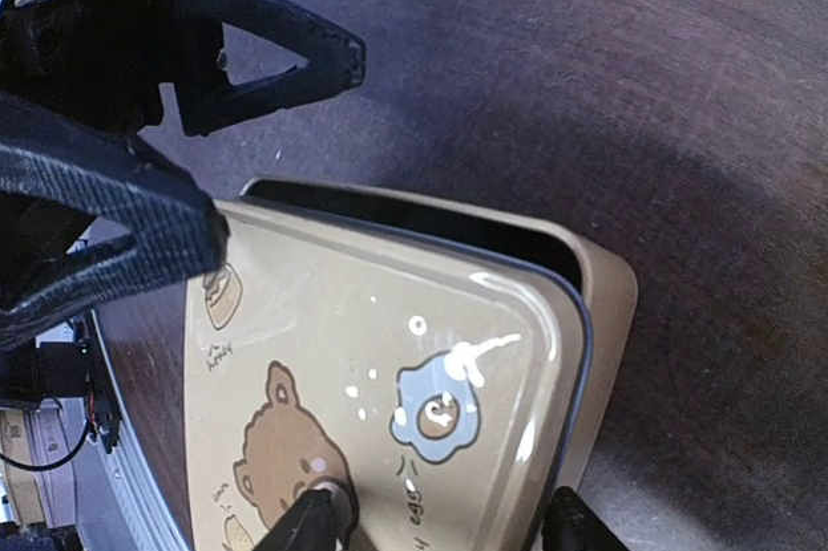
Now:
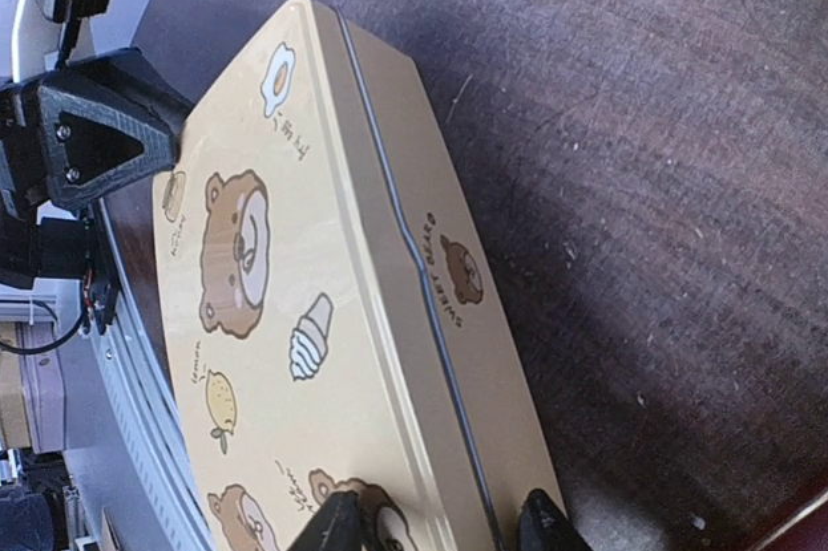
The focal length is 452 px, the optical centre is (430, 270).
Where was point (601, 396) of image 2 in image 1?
out of view
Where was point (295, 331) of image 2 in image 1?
out of view
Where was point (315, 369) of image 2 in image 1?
out of view
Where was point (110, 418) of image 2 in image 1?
[123, 523]
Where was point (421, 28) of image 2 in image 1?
hidden
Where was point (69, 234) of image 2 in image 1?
[68, 360]
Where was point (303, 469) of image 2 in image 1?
out of view
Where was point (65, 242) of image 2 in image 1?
[65, 368]
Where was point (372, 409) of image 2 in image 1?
out of view
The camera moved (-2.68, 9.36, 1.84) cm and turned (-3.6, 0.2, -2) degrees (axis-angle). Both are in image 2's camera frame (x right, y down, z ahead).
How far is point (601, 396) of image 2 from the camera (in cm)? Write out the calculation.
In image 1: out of view, so can't triangulate
Depth by eye ≈ 11.3 cm
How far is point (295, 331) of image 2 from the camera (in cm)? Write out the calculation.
In image 1: out of view, so can't triangulate
Depth by eye ≈ 10.3 cm
